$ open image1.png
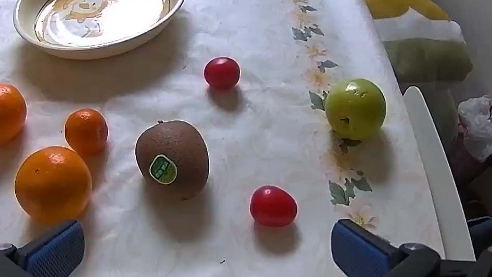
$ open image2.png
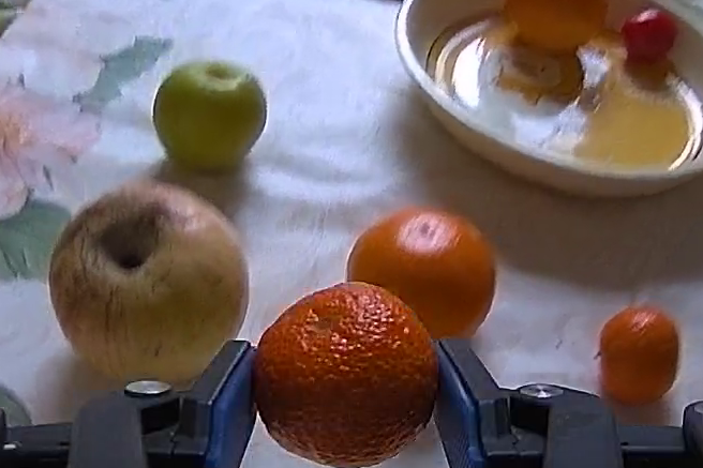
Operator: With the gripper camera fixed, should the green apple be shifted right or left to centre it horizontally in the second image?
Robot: right
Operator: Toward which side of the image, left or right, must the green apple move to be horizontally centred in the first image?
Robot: left
